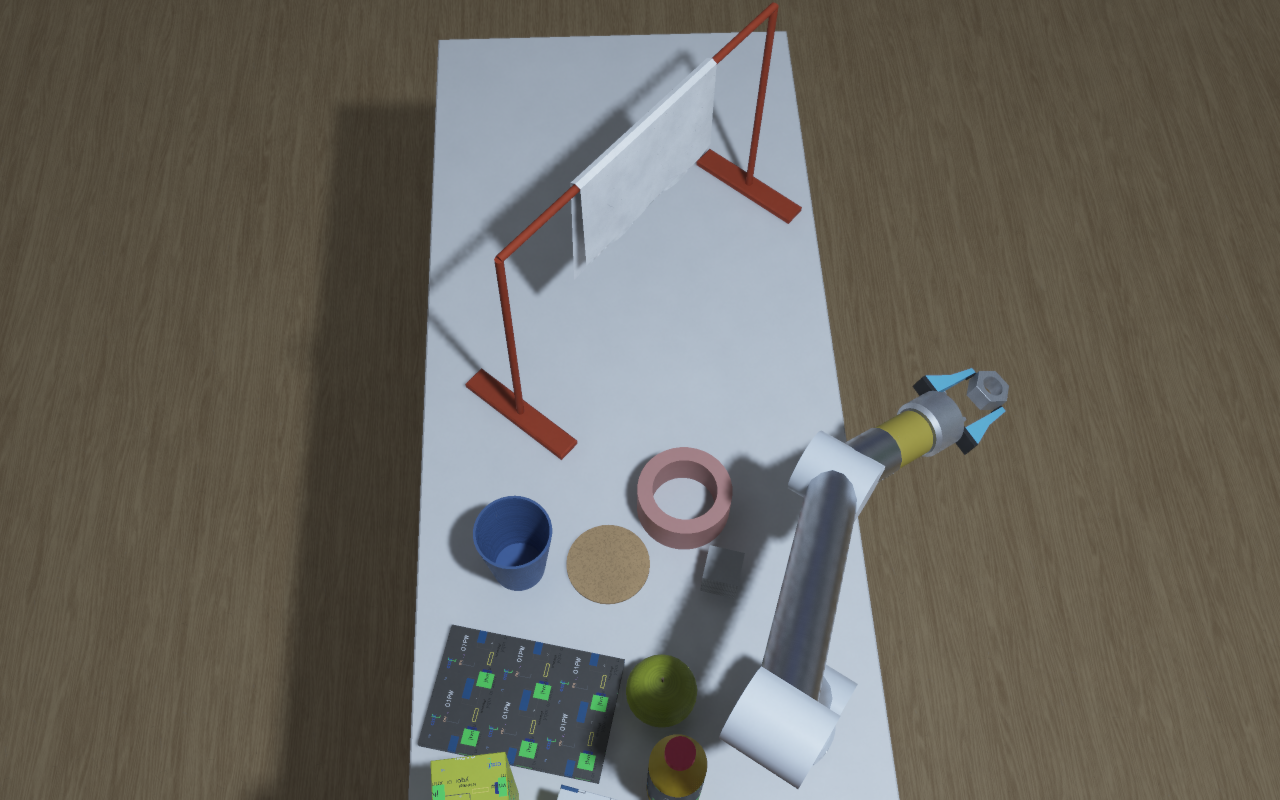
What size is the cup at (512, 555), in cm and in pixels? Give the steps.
True size ≈ 10.6 cm
Edges: (512, 496), (512, 590)
Size in pixels = 590 - 496 = 94 px
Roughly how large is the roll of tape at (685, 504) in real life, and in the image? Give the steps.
True size ≈ 12.0 cm
Edges: (685, 447), (685, 549)
Size in pixels = 549 - 447 = 102 px
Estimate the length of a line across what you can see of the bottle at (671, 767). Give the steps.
True size ≈ 5.8 cm
Edges: (648, 767), (707, 767)
Size in pixels = 707 - 648 = 59 px
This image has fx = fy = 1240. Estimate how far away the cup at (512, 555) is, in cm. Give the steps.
Distance from the camera = focal length * true size / size in pixels = 1240 * 10.6 / 94 = 139.8 cm
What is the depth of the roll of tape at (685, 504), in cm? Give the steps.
Distance from the camera = focal length * true size / size in pixels = 1240 * 12.0 / 102 = 145.9 cm
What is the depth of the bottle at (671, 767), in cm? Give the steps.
Distance from the camera = focal length * true size / size in pixels = 1240 * 5.8 / 59 = 121.9 cm
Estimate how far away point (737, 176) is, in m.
1.716
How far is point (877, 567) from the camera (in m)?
2.463
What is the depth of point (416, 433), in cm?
259.3
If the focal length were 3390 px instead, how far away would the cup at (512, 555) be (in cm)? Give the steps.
Distance from the camera = focal length * true size / size in pixels = 3390 * 10.6 / 94 = 382.3 cm
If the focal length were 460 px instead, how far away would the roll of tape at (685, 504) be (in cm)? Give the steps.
Distance from the camera = focal length * true size / size in pixels = 460 * 12.0 / 102 = 54.1 cm
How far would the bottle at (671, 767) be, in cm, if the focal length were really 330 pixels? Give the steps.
Distance from the camera = focal length * true size / size in pixels = 330 * 5.8 / 59 = 32.4 cm
